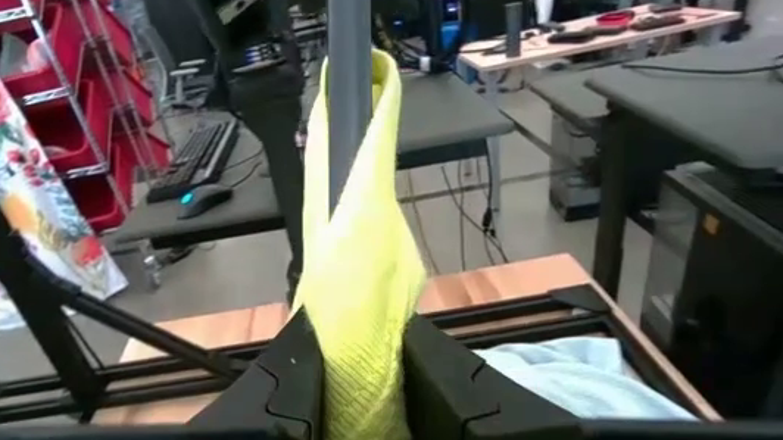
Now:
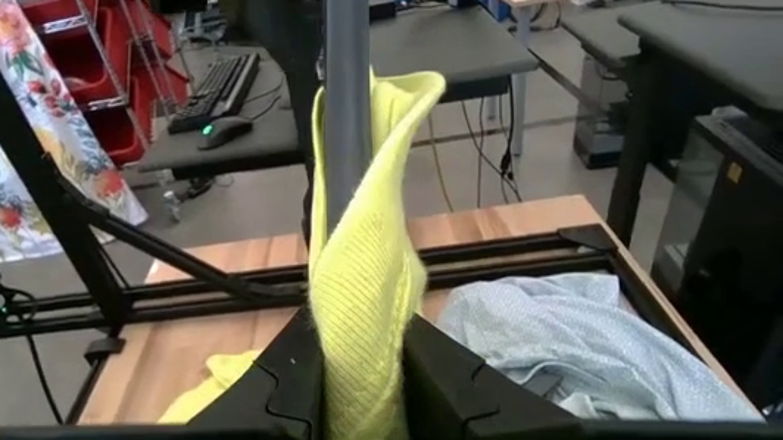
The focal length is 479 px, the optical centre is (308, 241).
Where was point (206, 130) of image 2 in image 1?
[185, 198]
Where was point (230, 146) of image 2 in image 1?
[209, 214]
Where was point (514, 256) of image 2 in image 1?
[507, 321]
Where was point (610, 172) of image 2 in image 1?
[588, 225]
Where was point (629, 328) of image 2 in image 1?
[636, 398]
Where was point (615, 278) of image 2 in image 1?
[615, 342]
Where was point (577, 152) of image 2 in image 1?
[554, 205]
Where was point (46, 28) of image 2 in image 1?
[26, 100]
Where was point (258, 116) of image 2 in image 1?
[237, 184]
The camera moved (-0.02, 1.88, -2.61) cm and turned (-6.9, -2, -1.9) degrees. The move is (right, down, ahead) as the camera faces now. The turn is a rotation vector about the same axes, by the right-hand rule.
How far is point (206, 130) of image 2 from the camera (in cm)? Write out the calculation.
In image 1: (185, 198)
Lens distortion: small
With the camera's turn undone = (185, 198) rotated by (6.9, 2, 1.9) degrees = (203, 136)
Parallax in y = 136 - 130 = 6 px, too small to triangulate
Estimated depth: about 98.2 cm
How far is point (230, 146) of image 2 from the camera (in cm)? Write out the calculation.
In image 1: (209, 214)
Lens distortion: small
With the camera's turn undone = (209, 214) rotated by (6.9, 2, 1.9) degrees = (227, 153)
Parallax in y = 153 - 146 = 7 px, too small to triangulate
Estimated depth: about 97.4 cm
